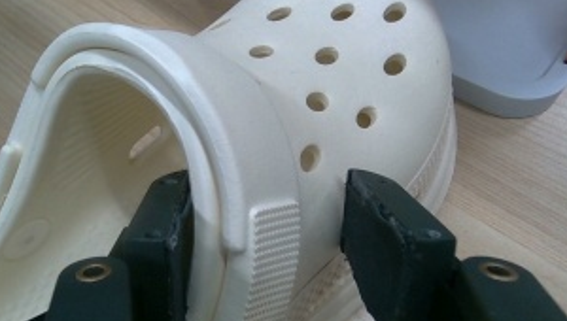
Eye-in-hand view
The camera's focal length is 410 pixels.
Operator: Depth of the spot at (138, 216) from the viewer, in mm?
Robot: Around 74mm
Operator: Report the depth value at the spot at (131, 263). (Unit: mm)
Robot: Around 66mm
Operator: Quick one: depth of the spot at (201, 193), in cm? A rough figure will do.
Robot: Around 8cm
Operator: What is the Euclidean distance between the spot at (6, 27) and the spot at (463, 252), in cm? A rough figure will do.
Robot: Around 30cm
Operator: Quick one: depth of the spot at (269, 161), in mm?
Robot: Around 83mm
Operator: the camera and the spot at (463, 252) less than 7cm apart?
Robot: No
